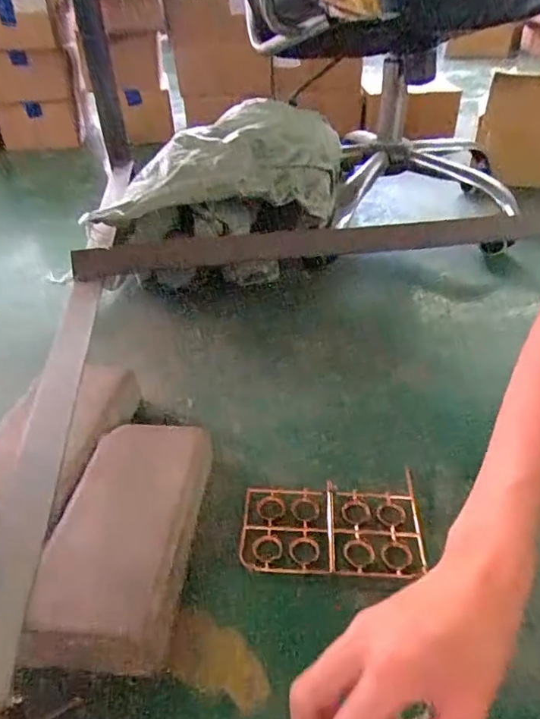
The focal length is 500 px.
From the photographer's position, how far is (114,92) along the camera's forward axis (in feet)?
4.438

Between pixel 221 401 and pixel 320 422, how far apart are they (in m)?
0.129

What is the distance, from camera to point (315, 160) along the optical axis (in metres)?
0.766

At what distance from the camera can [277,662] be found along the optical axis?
15.24 inches

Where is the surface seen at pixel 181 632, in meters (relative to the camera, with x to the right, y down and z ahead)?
(-0.070, 0.218, 0.398)

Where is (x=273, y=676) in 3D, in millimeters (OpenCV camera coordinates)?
(3, 241, 378)

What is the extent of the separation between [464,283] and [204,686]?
67.2cm

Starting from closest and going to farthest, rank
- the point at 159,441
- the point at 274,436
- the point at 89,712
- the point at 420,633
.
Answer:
1. the point at 420,633
2. the point at 89,712
3. the point at 159,441
4. the point at 274,436

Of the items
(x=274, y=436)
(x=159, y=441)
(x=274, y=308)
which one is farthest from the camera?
(x=274, y=308)

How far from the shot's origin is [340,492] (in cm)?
50.9

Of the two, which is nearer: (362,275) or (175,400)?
(175,400)

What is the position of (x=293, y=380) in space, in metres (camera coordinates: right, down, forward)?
(0.032, 0.028, 0.666)

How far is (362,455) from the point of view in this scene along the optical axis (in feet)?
1.847

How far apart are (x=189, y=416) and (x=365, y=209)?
26.54 inches

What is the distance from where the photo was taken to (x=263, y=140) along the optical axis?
26.72 inches

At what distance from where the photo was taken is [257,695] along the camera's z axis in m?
0.366

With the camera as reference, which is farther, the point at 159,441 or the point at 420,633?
the point at 159,441

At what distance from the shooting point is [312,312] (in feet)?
2.541

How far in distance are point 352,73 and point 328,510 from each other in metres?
1.285

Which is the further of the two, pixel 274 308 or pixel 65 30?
pixel 65 30

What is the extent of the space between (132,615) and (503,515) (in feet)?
0.899

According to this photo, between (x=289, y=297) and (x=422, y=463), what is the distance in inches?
14.09

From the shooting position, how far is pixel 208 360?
68.3cm
